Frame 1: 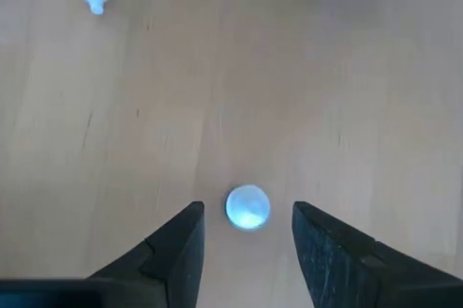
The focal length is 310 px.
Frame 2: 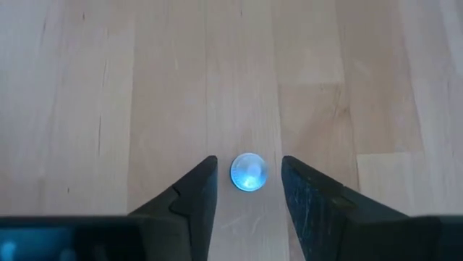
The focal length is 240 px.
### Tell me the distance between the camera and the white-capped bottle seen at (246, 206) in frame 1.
About 5.8 inches from the camera.

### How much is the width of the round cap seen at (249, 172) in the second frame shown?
Just about 0.8 inches.

